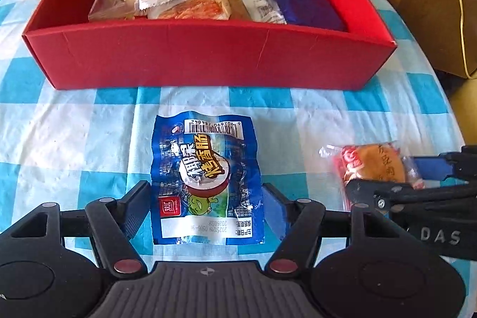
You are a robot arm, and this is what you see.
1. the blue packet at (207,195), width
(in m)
Around 0.064 meters
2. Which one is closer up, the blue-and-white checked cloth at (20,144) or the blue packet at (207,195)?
The blue packet
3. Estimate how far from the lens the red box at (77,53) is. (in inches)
Around 6.6 inches
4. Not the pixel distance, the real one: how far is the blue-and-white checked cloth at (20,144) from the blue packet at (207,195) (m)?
Around 0.158 meters
